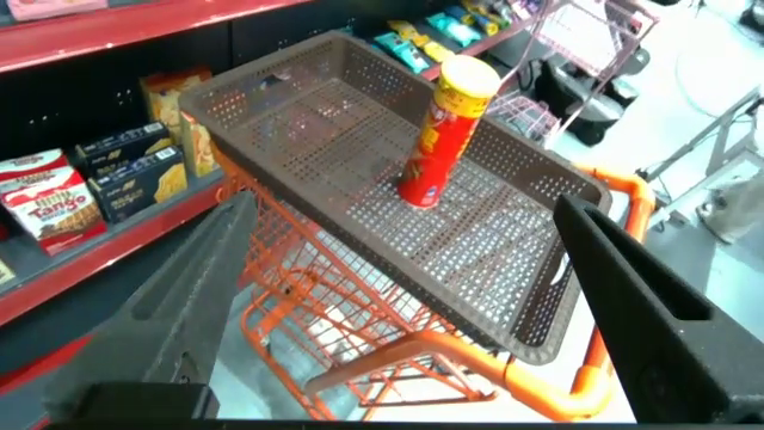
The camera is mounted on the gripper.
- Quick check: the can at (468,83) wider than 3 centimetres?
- yes
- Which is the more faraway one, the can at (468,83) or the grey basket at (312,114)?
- the grey basket
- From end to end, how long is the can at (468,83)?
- 20.9 centimetres
